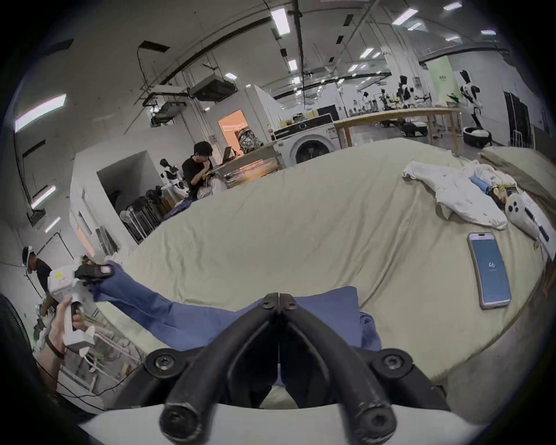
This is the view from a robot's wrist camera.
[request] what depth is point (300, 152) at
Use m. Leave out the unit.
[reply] 1.559
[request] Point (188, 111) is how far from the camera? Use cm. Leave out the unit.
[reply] 495.9
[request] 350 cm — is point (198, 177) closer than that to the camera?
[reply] Yes.
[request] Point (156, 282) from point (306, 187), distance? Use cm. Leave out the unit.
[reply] 68.4
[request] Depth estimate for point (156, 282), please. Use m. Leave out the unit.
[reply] 0.467
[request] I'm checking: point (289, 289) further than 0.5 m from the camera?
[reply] No.
